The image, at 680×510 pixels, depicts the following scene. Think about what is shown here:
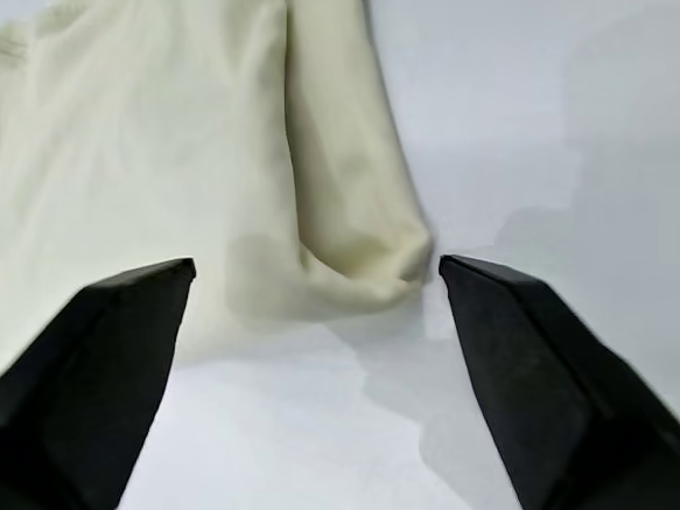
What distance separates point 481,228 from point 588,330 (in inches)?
1.97

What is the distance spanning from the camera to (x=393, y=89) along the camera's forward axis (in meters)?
0.122

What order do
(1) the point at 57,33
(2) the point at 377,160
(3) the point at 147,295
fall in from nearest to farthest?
1. (3) the point at 147,295
2. (2) the point at 377,160
3. (1) the point at 57,33

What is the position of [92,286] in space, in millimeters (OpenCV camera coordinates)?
(-50, 6, 73)

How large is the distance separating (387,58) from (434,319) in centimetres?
9.0

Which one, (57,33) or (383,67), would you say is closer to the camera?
(383,67)

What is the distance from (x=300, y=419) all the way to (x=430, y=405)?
0.052m

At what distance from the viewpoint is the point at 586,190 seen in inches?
3.64

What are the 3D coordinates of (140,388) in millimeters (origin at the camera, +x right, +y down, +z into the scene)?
(-41, 27, 73)

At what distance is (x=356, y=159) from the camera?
11.7cm

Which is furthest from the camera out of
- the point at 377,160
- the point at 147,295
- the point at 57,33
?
the point at 57,33

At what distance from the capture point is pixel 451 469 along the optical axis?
0.108m

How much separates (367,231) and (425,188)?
23 mm

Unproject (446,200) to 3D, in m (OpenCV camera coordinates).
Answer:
(0.033, -0.017, 0.109)

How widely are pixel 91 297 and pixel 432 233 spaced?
0.288ft

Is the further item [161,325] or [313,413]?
[313,413]

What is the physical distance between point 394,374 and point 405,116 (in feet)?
0.283

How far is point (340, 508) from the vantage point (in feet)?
0.406

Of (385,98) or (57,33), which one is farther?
(57,33)

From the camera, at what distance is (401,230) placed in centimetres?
10.9

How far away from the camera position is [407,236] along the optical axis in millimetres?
108

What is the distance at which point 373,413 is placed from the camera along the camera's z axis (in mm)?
121

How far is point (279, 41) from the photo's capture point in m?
0.134
